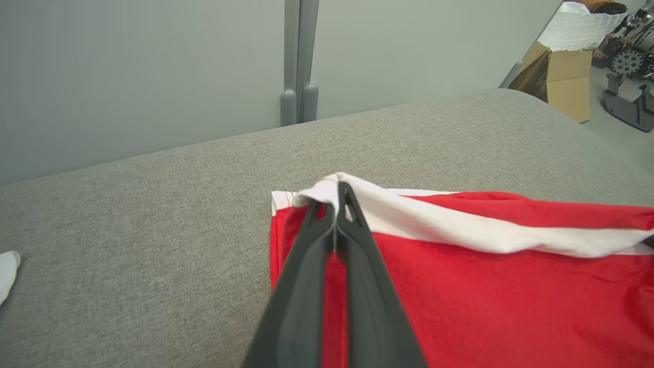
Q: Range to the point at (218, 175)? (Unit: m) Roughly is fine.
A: 0.20
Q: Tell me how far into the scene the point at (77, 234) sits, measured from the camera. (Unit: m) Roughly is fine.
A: 0.15
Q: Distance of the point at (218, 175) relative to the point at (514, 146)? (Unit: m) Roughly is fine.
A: 0.33
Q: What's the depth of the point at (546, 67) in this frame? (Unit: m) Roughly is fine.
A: 0.87
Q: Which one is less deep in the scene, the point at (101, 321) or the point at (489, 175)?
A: point at (101, 321)
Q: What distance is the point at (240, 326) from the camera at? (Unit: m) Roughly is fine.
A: 0.14
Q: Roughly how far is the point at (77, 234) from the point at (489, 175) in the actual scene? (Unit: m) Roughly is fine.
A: 0.34
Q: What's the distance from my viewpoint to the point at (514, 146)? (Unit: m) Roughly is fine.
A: 0.30
